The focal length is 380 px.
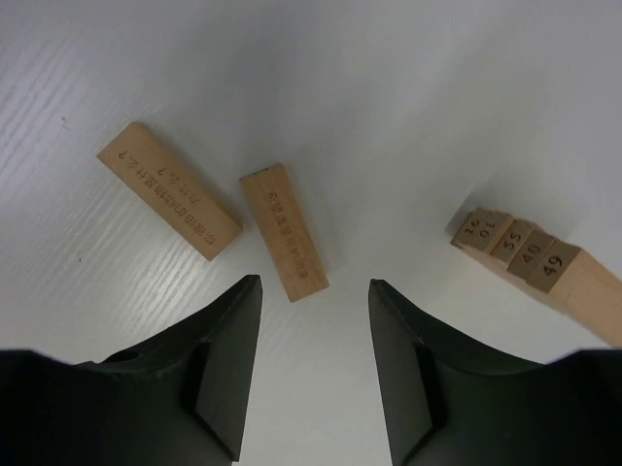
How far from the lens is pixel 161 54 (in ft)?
0.602

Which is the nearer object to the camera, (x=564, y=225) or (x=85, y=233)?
(x=85, y=233)

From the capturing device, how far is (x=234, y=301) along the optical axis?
0.394ft

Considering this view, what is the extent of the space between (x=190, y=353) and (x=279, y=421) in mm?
195

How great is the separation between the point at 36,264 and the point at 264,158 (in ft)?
0.427

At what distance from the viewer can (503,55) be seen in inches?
8.58

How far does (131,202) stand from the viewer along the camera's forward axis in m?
0.197

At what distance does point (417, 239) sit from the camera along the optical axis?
236 millimetres

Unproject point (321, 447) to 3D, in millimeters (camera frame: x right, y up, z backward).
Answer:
(2, -143, -260)

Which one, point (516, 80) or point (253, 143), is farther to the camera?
point (516, 80)

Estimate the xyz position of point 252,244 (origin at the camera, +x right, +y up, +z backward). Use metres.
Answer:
(-0.037, -0.004, -0.216)

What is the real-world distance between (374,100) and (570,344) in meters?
0.232

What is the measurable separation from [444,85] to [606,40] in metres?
0.109

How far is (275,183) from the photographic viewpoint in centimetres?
19.8

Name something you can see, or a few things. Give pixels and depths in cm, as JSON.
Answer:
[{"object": "tower", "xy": [530, 262], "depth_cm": 17.6}, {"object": "wood blocks", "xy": [284, 231], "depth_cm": 20.5}]

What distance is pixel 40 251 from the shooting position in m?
0.194

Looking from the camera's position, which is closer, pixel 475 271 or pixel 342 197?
pixel 342 197

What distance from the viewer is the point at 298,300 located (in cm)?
23.0
